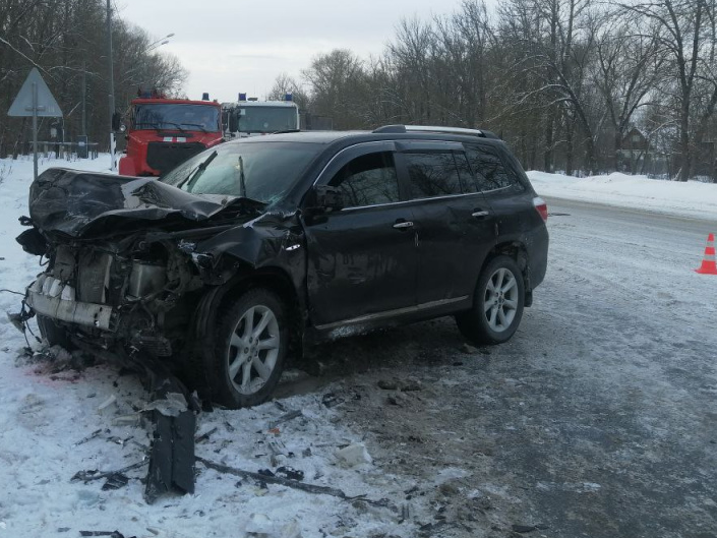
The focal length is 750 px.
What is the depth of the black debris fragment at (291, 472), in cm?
403.1
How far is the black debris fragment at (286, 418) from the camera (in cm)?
481.1
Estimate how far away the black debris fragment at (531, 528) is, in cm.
358.4
